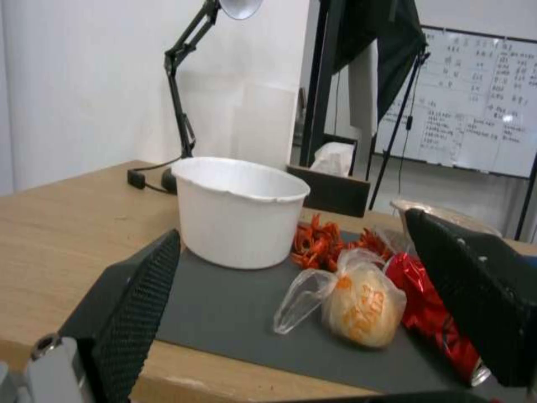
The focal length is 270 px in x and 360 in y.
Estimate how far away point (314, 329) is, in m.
0.30
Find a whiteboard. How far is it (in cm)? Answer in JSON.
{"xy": [474, 113], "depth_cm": 240.4}
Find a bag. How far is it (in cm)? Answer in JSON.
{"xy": [362, 303], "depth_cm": 27.8}
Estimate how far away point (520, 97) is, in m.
2.35
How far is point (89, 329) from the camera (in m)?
0.07
